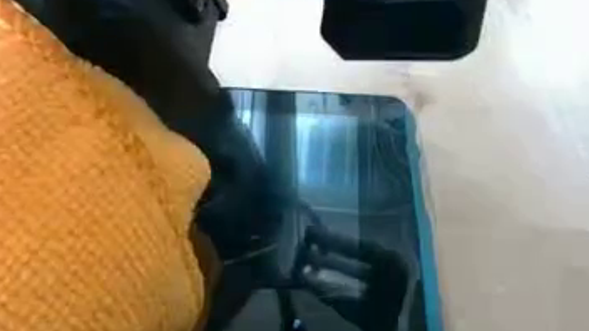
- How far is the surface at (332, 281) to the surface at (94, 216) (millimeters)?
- ~62 mm.
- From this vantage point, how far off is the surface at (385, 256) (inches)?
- ~5 in.
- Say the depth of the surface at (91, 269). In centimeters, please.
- ~8 cm.
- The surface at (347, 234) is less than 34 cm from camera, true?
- Yep.
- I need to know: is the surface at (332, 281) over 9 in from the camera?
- Nope.
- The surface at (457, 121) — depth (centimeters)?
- ~17 cm.
